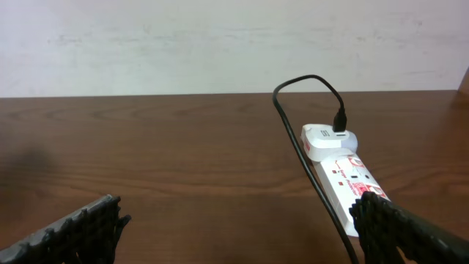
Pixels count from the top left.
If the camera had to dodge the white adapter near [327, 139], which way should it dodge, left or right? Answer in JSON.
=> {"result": "left"}
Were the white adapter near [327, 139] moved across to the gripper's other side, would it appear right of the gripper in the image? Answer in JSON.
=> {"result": "no"}
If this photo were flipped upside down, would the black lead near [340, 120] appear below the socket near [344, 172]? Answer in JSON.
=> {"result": "yes"}
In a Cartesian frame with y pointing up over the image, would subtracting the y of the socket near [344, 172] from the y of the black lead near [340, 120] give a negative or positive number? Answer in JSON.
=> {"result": "positive"}
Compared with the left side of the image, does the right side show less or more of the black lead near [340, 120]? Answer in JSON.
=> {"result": "more"}
